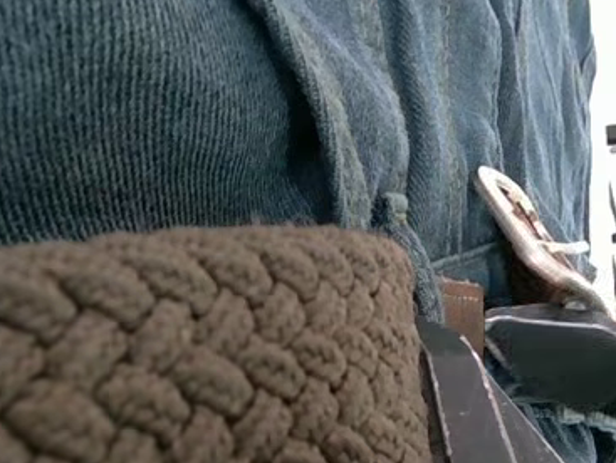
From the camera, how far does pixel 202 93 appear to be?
8.2 cm

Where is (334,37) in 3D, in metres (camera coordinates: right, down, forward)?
(0.005, -0.033, 0.116)

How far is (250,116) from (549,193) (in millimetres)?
179

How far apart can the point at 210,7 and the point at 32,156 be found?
0.095 ft

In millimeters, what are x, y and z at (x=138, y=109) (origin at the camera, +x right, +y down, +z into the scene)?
(-19, -13, 76)

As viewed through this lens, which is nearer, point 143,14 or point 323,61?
point 143,14

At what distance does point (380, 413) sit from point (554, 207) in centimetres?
20.4

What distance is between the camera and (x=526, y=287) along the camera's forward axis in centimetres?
16.9

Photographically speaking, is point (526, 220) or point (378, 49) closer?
point (378, 49)

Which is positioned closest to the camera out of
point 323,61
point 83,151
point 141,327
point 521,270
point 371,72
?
point 141,327

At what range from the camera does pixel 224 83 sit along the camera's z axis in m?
0.08

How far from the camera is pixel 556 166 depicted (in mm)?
268

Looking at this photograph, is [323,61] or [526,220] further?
[526,220]

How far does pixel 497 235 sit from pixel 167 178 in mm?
112

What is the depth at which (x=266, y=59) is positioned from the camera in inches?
3.59

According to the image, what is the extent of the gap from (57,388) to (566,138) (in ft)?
0.96

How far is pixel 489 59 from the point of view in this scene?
0.20 meters

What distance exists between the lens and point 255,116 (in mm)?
89

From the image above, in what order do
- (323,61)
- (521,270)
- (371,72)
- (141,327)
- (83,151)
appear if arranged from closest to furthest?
(141,327) → (83,151) → (323,61) → (371,72) → (521,270)

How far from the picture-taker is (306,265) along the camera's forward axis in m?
0.06

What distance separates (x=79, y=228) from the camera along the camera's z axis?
75 millimetres

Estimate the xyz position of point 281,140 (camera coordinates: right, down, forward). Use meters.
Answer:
(-0.004, -0.012, 0.094)

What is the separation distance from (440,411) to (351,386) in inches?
0.53
